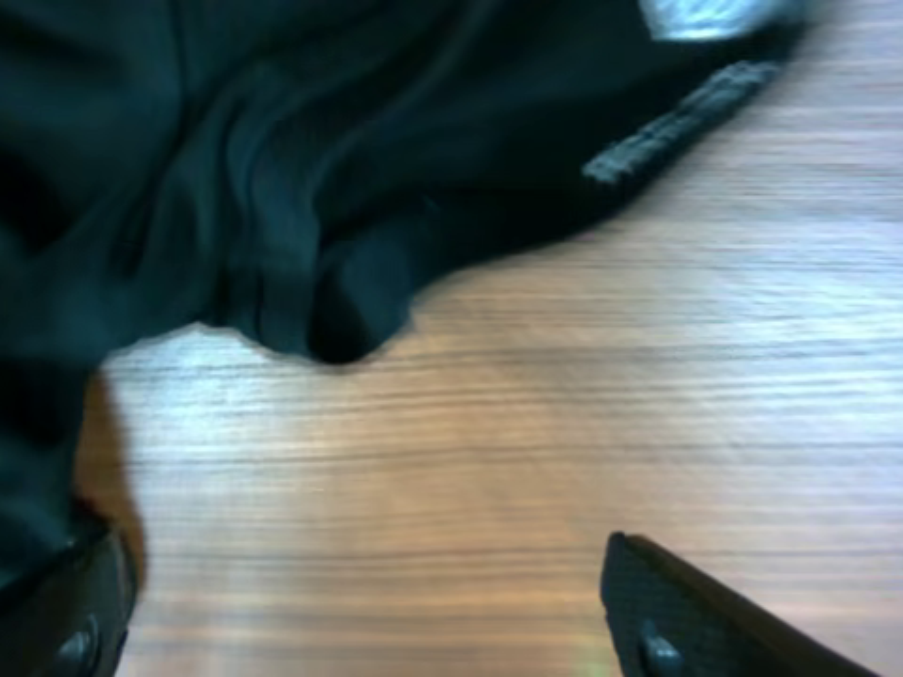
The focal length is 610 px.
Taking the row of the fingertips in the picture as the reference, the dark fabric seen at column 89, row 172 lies above it.
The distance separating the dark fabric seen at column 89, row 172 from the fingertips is 11.3 centimeters.
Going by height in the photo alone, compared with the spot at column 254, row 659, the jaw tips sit higher.
